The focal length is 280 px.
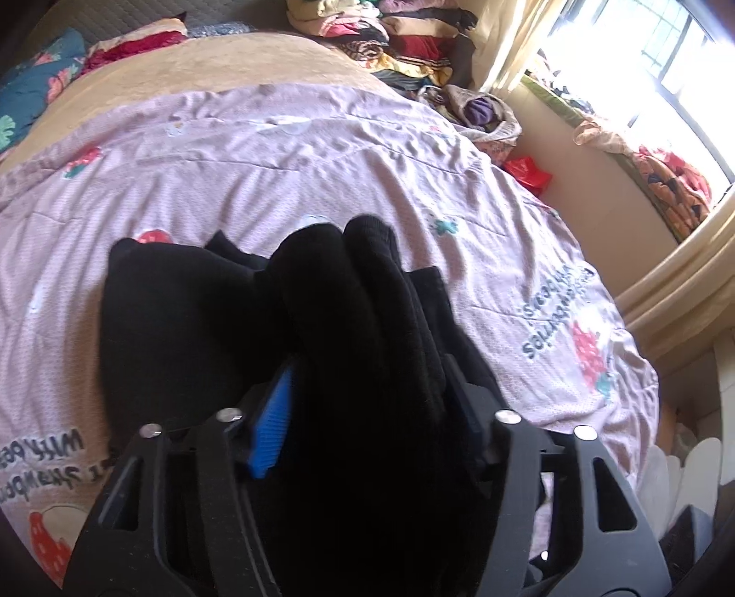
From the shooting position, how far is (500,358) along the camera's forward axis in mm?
219

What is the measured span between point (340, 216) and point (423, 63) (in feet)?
4.961

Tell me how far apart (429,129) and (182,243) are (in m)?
0.456

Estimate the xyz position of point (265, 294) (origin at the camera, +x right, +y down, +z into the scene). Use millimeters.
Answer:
(-51, 1, 137)

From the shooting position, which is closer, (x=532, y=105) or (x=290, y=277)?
(x=290, y=277)

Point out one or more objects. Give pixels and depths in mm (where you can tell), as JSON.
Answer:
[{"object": "pink strawberry-print bedspread", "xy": [275, 152], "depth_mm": 291}, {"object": "blue floral pillow", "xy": [32, 87]}, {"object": "black garment", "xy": [192, 312], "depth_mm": 133}, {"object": "window ledge", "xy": [563, 105]}, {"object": "red bag", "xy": [528, 170], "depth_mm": 1244}]

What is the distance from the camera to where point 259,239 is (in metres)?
0.219

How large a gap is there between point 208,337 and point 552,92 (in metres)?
1.959

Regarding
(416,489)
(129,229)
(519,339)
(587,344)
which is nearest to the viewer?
(416,489)

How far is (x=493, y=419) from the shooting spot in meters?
0.069

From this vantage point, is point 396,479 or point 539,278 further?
point 539,278

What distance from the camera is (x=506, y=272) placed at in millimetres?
288

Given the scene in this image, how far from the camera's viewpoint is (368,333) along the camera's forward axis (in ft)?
0.333

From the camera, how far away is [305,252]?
119 mm

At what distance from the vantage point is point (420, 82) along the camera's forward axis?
3.985ft

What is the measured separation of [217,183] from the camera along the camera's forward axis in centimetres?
23.9

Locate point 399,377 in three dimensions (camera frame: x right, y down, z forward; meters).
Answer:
(0.011, 0.029, 0.094)

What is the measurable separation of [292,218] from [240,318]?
0.434ft
